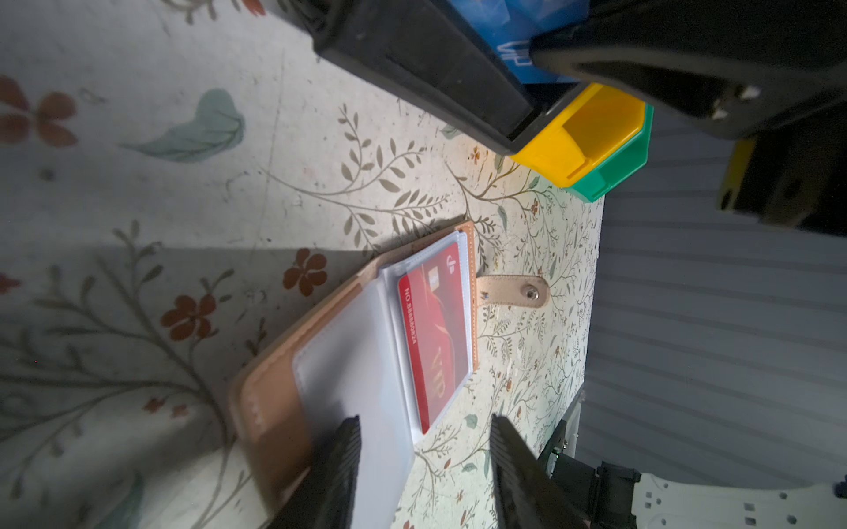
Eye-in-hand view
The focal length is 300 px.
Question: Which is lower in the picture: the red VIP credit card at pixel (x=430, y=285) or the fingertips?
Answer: the fingertips

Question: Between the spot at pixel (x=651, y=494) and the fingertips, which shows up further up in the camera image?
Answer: the fingertips

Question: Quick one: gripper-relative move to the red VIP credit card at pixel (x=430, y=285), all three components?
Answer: 0.4 cm right; 1.2 cm up; 6.6 cm forward

